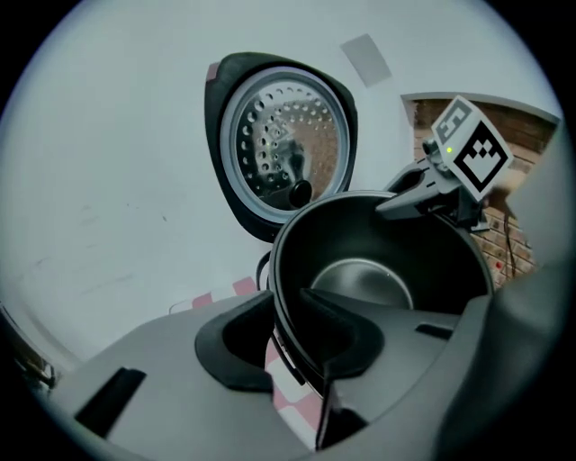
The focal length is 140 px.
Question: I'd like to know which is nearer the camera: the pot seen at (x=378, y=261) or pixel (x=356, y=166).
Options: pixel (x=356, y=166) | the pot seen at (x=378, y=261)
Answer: the pot seen at (x=378, y=261)

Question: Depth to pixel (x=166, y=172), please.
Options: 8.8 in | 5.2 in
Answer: 8.8 in

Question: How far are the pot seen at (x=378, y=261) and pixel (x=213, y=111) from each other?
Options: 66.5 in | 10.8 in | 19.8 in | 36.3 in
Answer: 10.8 in

